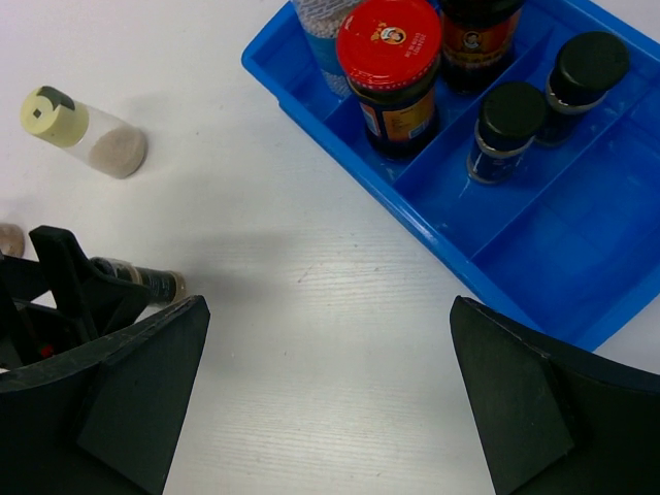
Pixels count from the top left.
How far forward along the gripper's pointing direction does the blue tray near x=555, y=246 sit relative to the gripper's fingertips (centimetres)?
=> 14
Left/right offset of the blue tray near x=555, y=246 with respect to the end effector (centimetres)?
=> right 19
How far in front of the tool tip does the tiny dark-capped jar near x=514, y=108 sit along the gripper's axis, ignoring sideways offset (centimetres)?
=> 15
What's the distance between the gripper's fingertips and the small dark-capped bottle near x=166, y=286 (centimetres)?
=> 29
